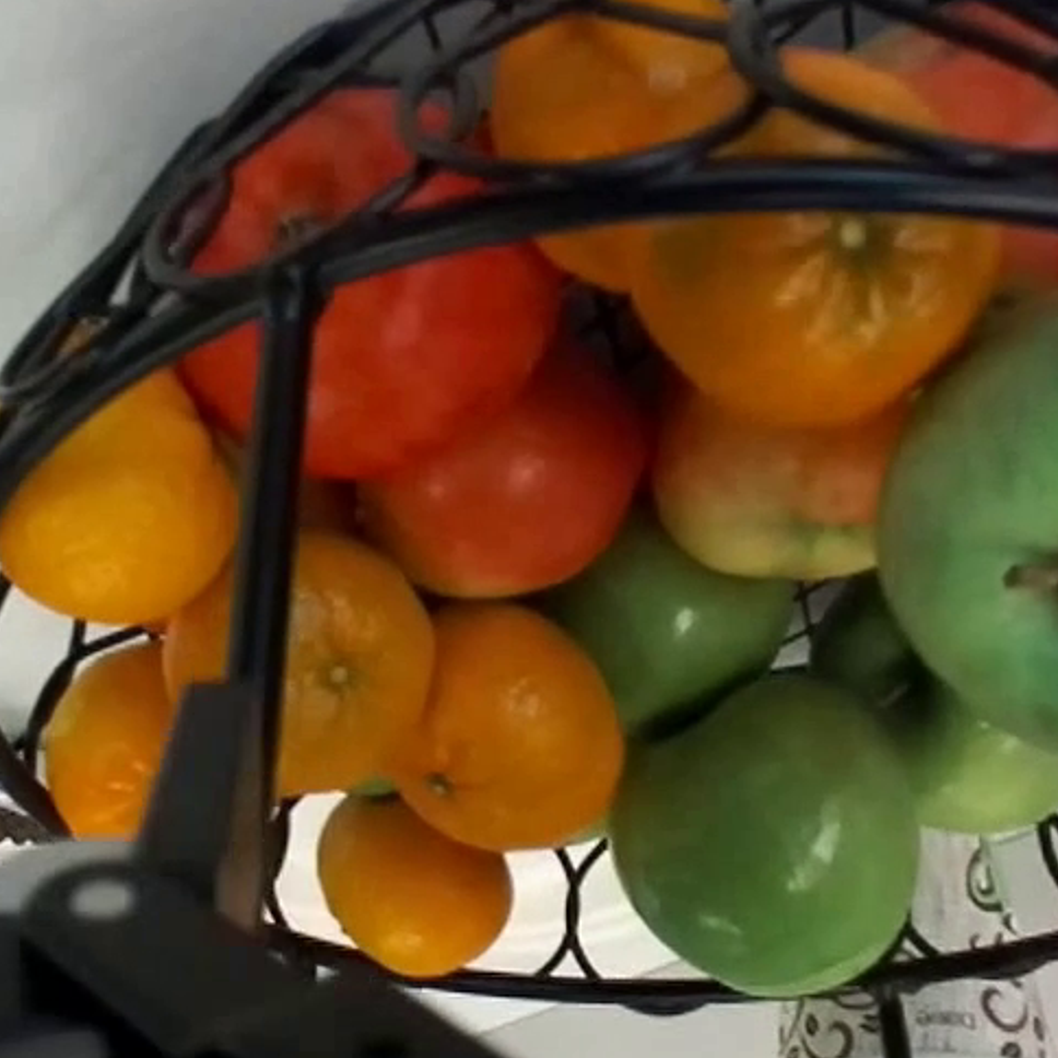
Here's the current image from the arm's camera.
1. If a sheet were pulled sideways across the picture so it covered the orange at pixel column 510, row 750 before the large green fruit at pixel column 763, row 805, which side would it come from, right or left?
Left
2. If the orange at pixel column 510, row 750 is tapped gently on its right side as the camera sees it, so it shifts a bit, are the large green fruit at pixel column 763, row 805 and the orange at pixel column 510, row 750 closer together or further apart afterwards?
Further apart
